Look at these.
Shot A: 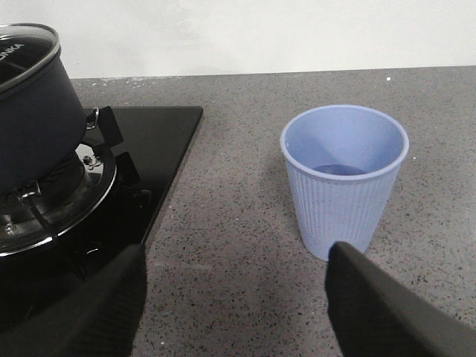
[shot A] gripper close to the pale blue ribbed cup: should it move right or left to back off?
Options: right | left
left
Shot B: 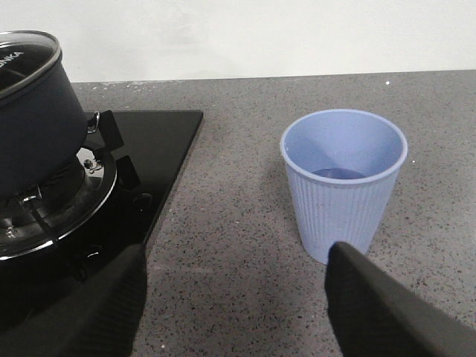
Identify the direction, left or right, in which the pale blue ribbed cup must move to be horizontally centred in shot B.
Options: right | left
left
